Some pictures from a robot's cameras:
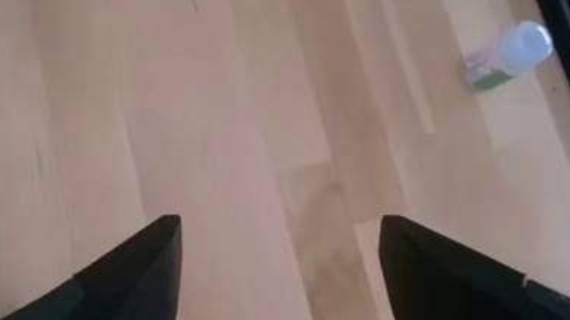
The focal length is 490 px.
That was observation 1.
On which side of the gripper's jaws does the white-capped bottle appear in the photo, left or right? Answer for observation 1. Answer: Right.
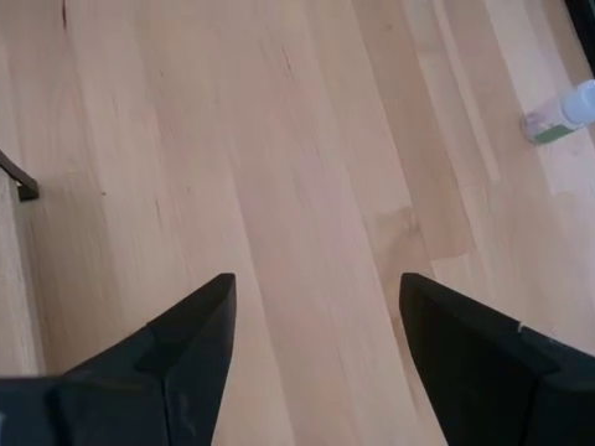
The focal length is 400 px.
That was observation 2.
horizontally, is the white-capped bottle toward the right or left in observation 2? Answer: Right.
